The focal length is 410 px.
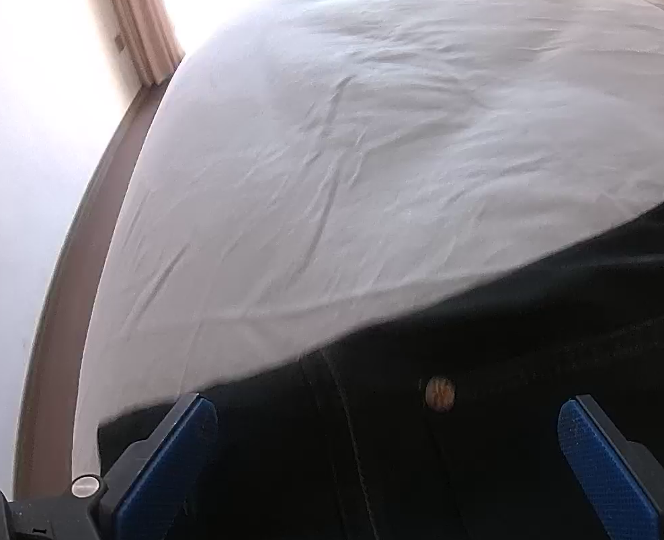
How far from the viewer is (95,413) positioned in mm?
172

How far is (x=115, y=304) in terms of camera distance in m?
0.216

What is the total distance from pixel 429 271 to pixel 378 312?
1.36 inches

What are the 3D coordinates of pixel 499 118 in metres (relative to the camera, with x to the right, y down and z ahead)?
(0.126, -0.119, 0.288)

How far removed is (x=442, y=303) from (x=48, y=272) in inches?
55.23

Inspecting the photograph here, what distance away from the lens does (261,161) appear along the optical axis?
28.2cm

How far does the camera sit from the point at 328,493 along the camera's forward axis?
11.7cm

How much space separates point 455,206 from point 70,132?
5.454 feet

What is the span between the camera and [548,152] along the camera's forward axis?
0.831ft

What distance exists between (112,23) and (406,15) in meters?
1.916

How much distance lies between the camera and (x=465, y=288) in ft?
0.613

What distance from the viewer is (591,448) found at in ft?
0.245

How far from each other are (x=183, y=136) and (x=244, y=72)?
0.413 feet

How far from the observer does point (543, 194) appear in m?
0.226

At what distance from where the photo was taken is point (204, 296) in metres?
0.209

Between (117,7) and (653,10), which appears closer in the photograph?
(653,10)

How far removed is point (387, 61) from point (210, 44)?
0.941 ft

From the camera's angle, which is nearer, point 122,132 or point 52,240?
point 52,240

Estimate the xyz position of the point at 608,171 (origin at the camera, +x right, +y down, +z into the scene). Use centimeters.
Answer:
(18.7, -7.0, 23.4)

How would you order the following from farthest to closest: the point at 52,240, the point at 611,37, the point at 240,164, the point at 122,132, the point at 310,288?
the point at 122,132 → the point at 52,240 → the point at 611,37 → the point at 240,164 → the point at 310,288

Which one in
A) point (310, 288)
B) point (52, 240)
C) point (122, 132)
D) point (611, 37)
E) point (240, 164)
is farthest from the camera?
point (122, 132)

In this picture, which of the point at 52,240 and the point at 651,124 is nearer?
the point at 651,124

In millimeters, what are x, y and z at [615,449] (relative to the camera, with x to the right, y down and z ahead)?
(59, 38, 67)
